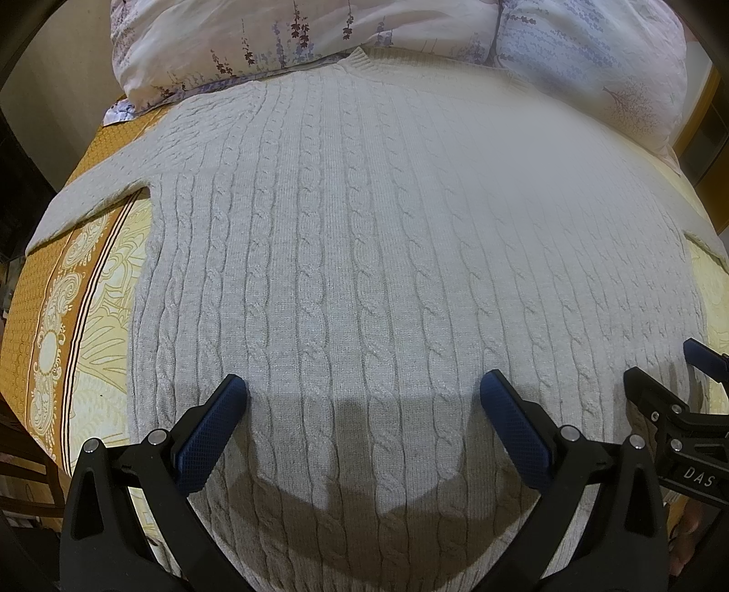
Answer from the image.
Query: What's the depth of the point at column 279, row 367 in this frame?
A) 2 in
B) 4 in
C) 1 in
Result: B
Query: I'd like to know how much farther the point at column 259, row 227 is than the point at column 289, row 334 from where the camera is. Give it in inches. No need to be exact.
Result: 1 in.
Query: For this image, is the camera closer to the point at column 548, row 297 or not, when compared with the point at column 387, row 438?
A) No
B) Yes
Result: A
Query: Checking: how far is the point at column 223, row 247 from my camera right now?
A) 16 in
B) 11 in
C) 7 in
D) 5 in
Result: D
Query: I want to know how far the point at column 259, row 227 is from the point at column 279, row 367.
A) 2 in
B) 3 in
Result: B
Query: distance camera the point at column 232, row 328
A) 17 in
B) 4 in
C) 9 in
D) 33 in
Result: B
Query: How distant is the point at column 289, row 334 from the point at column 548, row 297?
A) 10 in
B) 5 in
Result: B
